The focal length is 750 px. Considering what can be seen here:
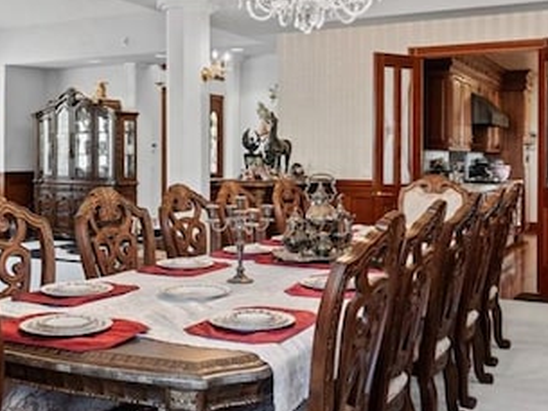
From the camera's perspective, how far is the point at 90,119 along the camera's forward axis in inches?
401

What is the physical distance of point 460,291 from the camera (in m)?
3.27

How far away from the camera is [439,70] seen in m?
8.78

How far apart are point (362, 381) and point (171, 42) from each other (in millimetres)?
4852

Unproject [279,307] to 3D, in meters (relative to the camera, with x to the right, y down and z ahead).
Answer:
(0.02, 0.32, 2.36)

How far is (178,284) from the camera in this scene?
9.02 ft

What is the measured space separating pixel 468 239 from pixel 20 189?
8.95m

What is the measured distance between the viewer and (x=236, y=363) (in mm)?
1776

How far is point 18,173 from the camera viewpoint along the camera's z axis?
35.3ft

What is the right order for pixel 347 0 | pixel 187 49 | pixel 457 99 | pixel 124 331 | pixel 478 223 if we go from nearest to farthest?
pixel 124 331 → pixel 478 223 → pixel 347 0 → pixel 187 49 → pixel 457 99

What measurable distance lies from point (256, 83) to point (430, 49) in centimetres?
490

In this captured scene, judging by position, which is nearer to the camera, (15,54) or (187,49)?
(187,49)

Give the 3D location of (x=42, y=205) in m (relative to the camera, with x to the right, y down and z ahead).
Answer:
(-3.38, 0.00, 10.74)

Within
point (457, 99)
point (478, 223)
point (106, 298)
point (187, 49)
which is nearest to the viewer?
point (106, 298)

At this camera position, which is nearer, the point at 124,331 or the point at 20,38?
the point at 124,331

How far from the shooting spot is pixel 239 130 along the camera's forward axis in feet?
38.5

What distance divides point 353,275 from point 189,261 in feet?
5.15

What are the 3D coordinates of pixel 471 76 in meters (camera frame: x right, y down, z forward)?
(2.58, -1.70, 9.89)

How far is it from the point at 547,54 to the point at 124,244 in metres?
4.63

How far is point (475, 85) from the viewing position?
10.2 metres

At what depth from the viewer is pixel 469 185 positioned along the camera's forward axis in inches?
409

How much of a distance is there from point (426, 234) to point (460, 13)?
5.01 m

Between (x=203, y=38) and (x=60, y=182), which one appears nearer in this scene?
(x=203, y=38)
